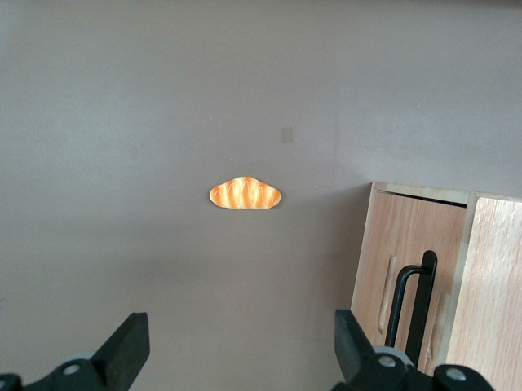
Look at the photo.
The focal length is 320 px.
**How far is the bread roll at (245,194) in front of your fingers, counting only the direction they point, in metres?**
Around 0.435m to go.

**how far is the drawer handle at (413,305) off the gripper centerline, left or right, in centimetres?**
Just about 20.5cm right.

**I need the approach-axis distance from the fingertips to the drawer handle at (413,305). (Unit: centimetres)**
22.1cm from the fingertips.

